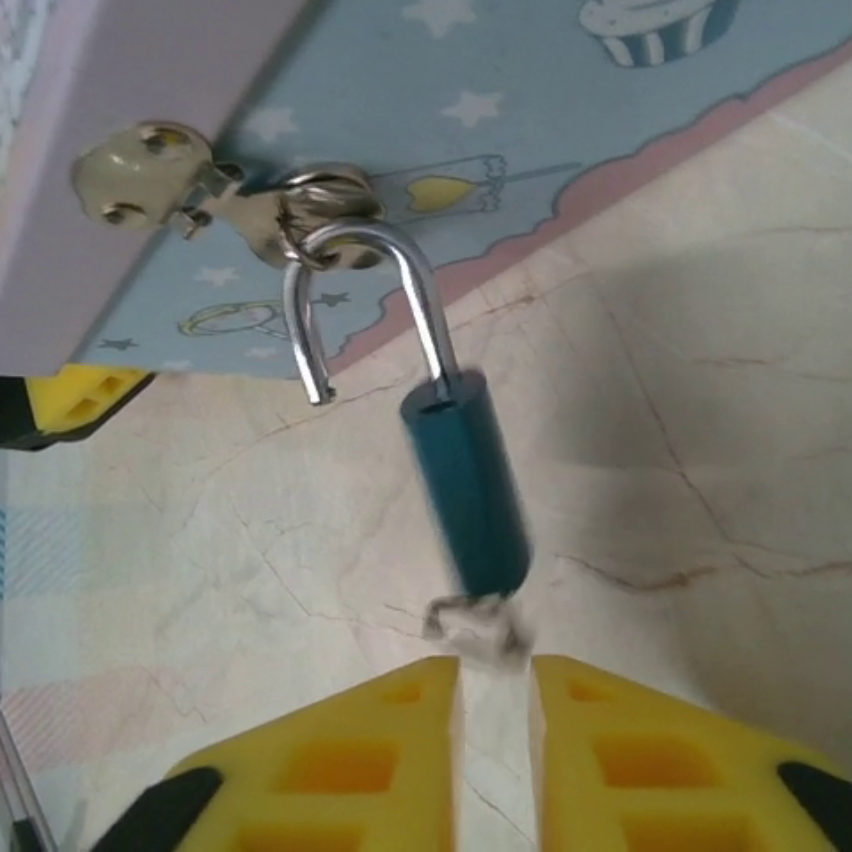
Could you tell me the side and height adjustment to line the gripper up with the latch at (155, 176) in cm?
Needs 3.9 cm to the left and 6.3 cm up to point at the latch at (155, 176).
How far past the fingertips, in the pointing direction, is the latch at (155, 176) in cm?
1.5 cm or so.
